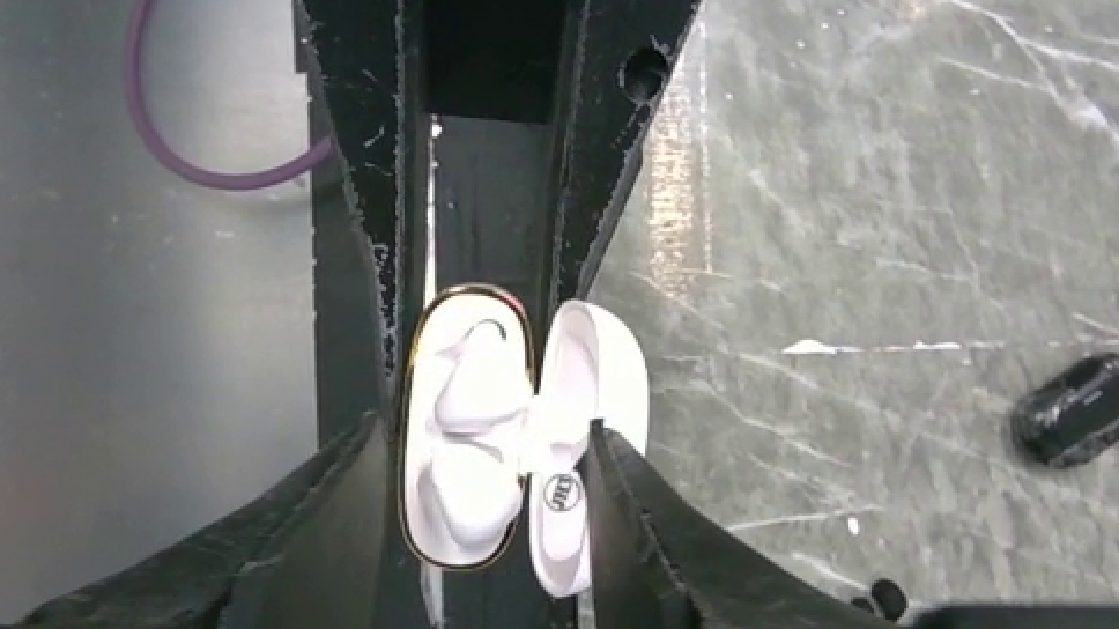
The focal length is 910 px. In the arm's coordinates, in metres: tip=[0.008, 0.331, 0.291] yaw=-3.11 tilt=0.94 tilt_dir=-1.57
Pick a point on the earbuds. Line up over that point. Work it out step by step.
Earbuds: pixel (470, 417)
Spot straight below the gripper: (482, 443)
Offset right in the picture: about -0.002 m
Offset up in the picture: about 0.004 m
Picture right, in the arm's axes = (cos(yaw), sin(yaw)) = (cos(-3.11), sin(-3.11)) = (-1.000, -0.032)
Picture up, in the arm's axes = (-sin(yaw), cos(yaw)) = (0.032, -1.000)
Move = offset right * picture right + offset up * picture up = -0.002 * (-1.000, -0.032) + 0.004 * (0.032, -1.000) = (0.002, -0.004) m
Target = tip + move = (0.008, 0.331) + (0.002, -0.004) = (0.010, 0.327) m
Distance to move = sqrt(0.002^2 + (-0.004)^2) = 0.004 m
Lined up already (within 0.02 m)? 0.004 < 0.02, so yes
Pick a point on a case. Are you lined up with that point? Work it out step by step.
Case: pixel (428, 537)
Spot straight below the gripper: (482, 443)
Offset right in the picture: about -0.010 m
Offset up in the picture: about -0.019 m
Picture right, in the arm's axes = (cos(yaw), sin(yaw)) = (cos(-3.11), sin(-3.11)) = (-1.000, -0.032)
Picture up, in the arm's axes = (-sin(yaw), cos(yaw)) = (0.032, -1.000)
Move = offset right * picture right + offset up * picture up = -0.010 * (-1.000, -0.032) + (-0.019) * (0.032, -1.000) = (0.009, 0.019) m
Target = tip + move = (0.008, 0.331) + (0.009, 0.019) = (0.017, 0.350) m
Distance to move = sqrt(0.009^2 + 0.019^2) = 0.021 m
Lined up (within 0.02 m)? 0.021 >= 0.02, so no
